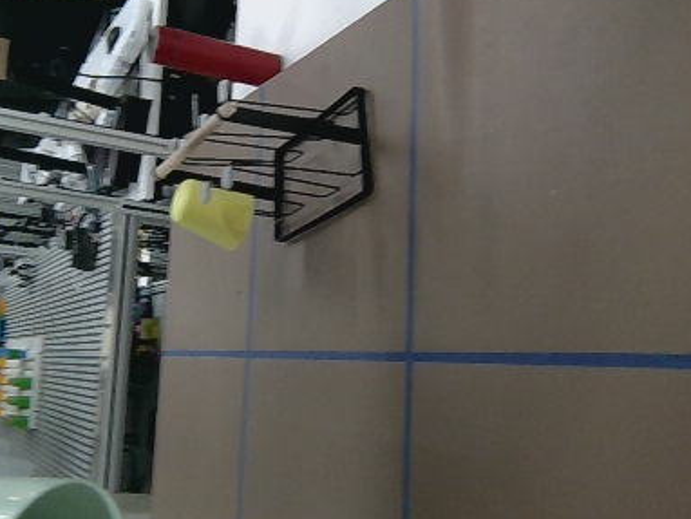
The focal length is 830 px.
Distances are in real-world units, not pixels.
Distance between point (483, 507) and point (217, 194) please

479 millimetres

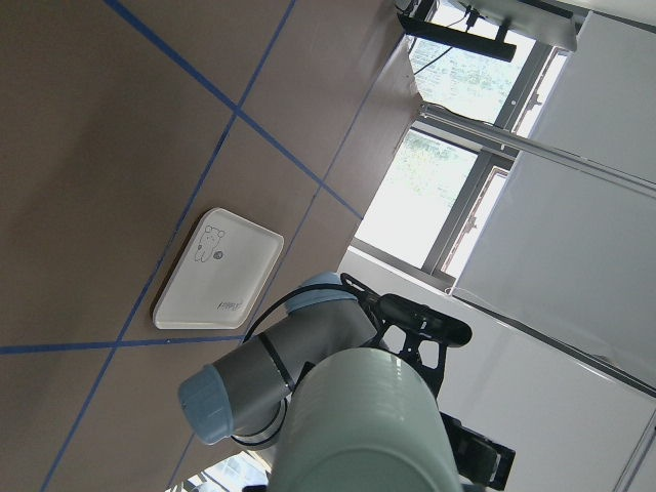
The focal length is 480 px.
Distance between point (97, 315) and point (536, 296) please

2252 millimetres

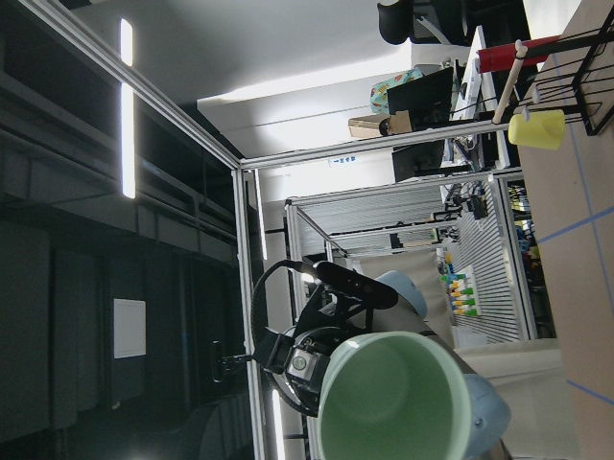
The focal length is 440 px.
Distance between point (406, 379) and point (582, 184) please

858 millimetres

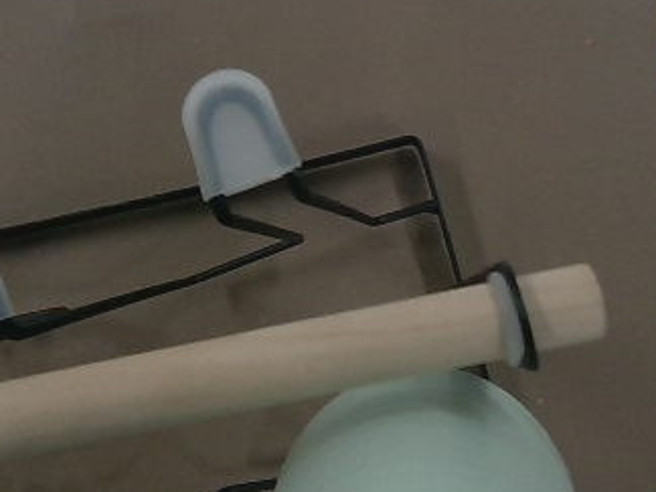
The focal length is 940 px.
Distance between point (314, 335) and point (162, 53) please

222 millimetres

